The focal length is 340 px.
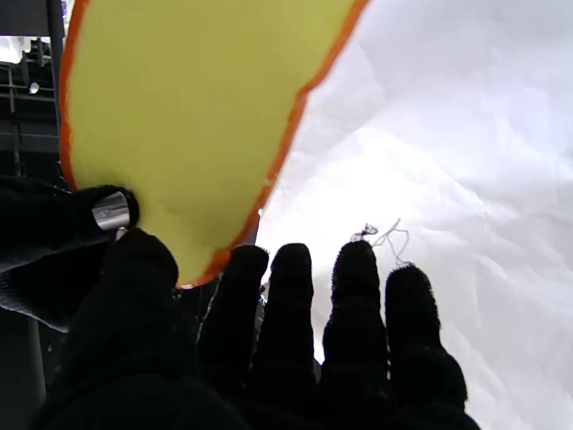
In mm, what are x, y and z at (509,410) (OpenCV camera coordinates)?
(398, 348, 606)

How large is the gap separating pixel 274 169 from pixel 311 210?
2.852 ft

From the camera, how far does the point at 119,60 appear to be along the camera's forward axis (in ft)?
0.44

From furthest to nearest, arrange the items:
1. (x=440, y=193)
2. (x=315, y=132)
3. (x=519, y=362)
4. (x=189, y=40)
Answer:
(x=315, y=132), (x=440, y=193), (x=519, y=362), (x=189, y=40)

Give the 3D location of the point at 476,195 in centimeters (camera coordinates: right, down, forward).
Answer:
(39.5, -3.9, 73.3)

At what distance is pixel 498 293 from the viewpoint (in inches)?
26.49

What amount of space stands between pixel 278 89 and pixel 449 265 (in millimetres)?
757

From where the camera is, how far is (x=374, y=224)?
2.939 feet

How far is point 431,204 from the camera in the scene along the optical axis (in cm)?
79.6

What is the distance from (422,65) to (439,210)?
308mm

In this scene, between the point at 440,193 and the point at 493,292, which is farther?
the point at 440,193

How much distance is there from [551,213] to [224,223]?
28.02 inches

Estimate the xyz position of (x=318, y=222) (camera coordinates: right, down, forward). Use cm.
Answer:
(9.2, 2.2, 99.9)

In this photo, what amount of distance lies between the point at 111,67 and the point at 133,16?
21mm

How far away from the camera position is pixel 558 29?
578mm

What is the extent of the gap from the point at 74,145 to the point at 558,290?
28.98 inches

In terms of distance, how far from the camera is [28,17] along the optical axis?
3.238ft

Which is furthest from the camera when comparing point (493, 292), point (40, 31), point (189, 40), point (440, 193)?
point (40, 31)

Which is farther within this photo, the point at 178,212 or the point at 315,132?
the point at 315,132

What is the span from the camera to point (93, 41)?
13.6 centimetres

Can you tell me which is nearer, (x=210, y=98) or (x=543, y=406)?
(x=210, y=98)

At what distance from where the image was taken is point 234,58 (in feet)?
0.40

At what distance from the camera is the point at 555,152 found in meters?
0.63
